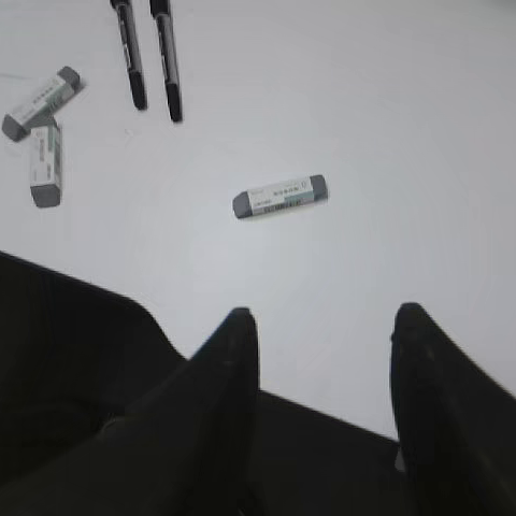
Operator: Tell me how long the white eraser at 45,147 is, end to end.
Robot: 56 millimetres.
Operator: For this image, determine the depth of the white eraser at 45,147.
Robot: 355 millimetres.
